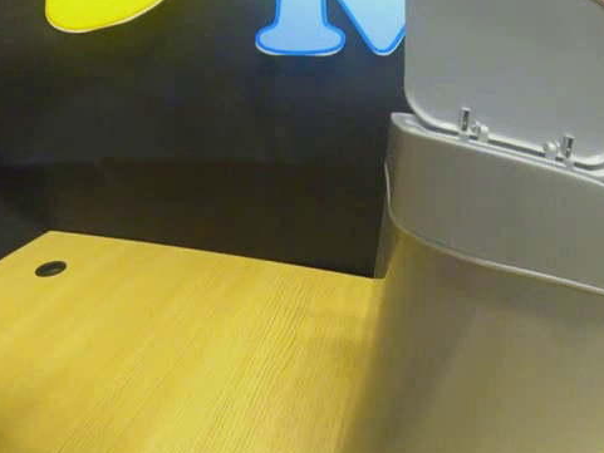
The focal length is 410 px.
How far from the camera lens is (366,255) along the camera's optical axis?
0.578 metres

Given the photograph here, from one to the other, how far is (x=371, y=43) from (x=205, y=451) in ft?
1.759

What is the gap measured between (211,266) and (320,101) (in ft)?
1.030

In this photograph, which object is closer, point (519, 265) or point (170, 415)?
point (519, 265)

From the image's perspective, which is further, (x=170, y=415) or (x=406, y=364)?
(x=170, y=415)

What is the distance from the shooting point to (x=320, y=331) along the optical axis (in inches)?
17.62

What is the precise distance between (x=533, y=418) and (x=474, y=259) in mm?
107

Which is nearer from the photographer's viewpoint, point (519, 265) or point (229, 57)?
point (519, 265)

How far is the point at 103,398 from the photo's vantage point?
316 millimetres

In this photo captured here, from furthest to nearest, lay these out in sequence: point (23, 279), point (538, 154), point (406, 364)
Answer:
point (23, 279) → point (538, 154) → point (406, 364)

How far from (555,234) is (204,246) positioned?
0.567m

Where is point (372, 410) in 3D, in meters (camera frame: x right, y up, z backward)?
(0.043, -0.114, -0.200)

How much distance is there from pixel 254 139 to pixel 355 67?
0.180 metres

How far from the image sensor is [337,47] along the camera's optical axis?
1.516 feet

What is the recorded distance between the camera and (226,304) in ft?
1.604

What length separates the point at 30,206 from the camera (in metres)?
0.651

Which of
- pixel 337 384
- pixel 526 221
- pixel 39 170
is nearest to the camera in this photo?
pixel 526 221

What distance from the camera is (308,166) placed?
1.779 feet

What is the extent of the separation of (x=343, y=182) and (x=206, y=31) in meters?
0.305

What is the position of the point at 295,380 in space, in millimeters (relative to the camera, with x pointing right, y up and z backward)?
(-3, -171, -367)

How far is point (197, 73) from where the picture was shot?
515 millimetres

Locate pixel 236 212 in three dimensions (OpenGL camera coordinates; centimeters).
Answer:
(-9.6, 2.5, -59.5)

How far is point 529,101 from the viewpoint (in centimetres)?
26.6
